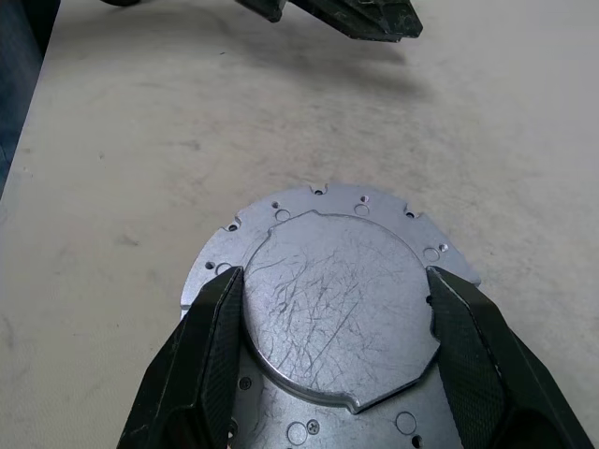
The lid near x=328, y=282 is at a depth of 104mm.
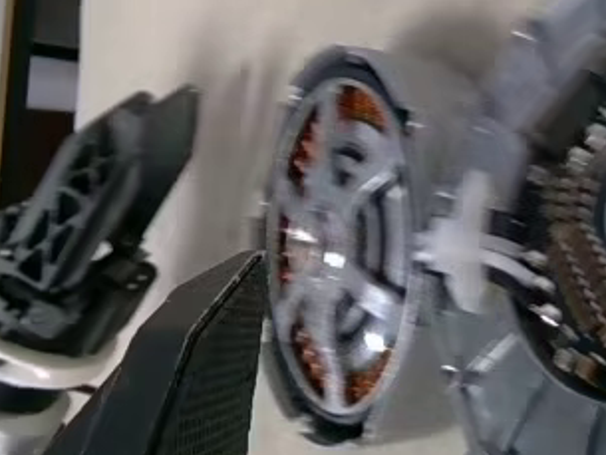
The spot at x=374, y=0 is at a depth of 200mm.
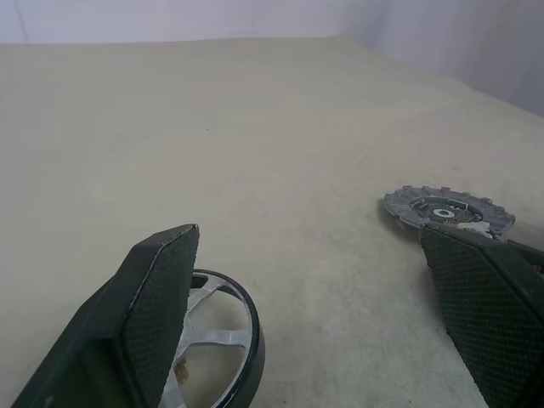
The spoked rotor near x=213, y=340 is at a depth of 144mm.
